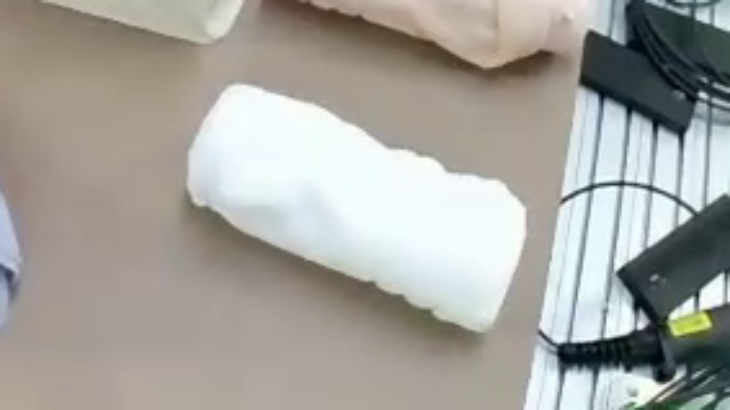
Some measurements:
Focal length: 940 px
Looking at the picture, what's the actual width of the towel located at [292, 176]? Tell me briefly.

In reality, the towel located at [292, 176] is 8.0 centimetres wide.

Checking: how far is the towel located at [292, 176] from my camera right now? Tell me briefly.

The towel located at [292, 176] lies at roughly 54.8 centimetres from the camera.

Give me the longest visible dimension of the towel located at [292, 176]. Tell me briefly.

Lengthwise, the towel located at [292, 176] comes in at around 20.6 centimetres.

